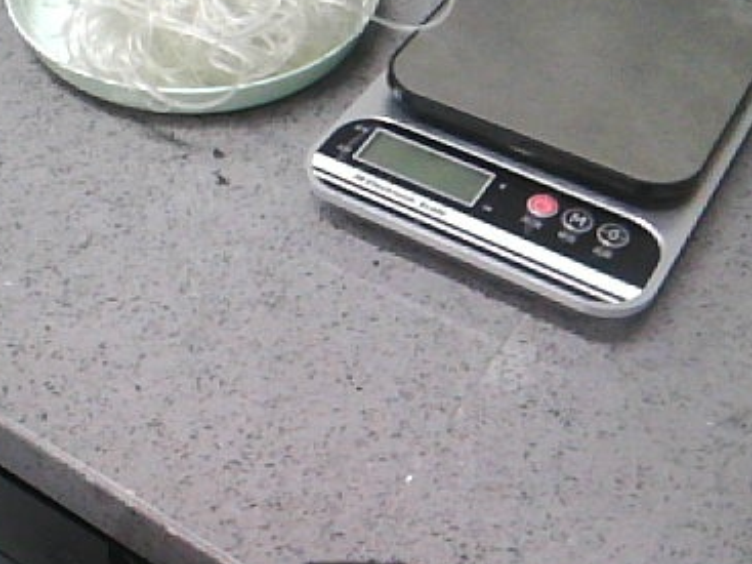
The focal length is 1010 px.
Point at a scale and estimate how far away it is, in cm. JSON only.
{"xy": [548, 136], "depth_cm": 40.3}
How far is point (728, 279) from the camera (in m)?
0.404
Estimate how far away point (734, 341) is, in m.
0.385
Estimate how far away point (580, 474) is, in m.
0.349
